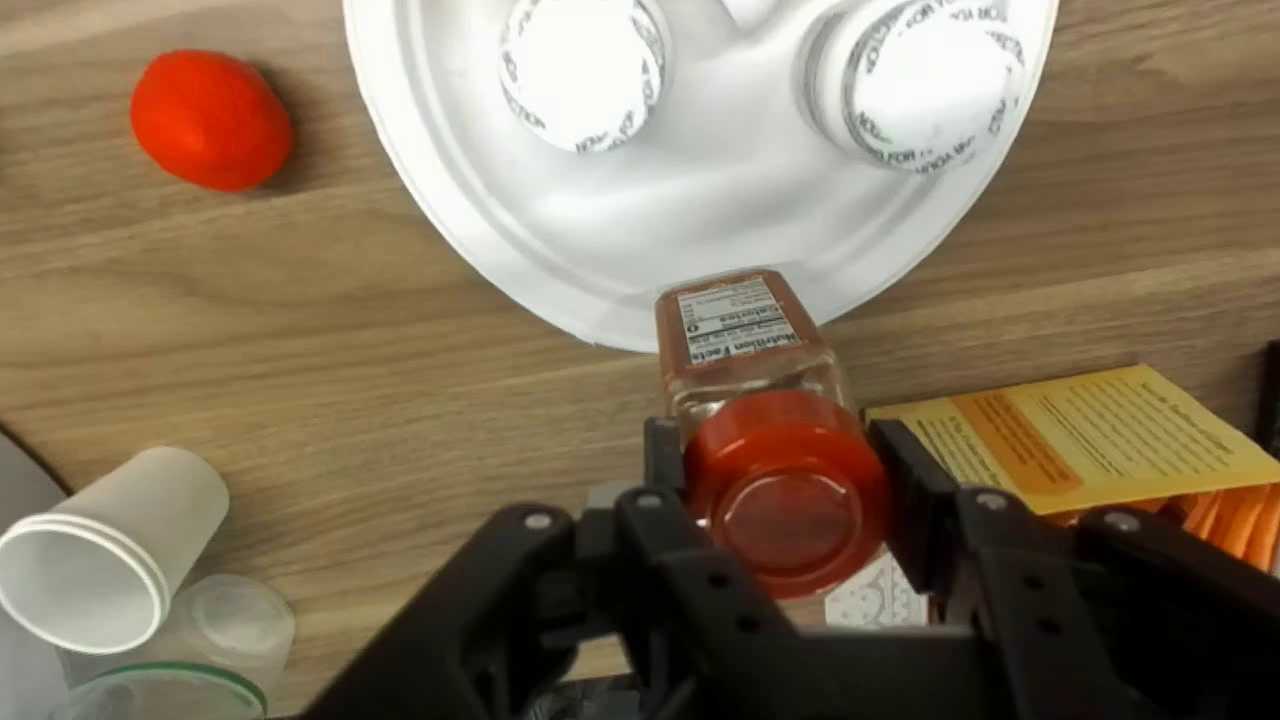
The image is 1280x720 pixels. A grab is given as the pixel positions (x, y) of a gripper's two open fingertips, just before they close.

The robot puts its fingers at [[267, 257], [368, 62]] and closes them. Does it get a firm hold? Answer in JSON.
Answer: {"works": false, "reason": "slips"}

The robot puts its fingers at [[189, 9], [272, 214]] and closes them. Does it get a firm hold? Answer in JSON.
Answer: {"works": true}

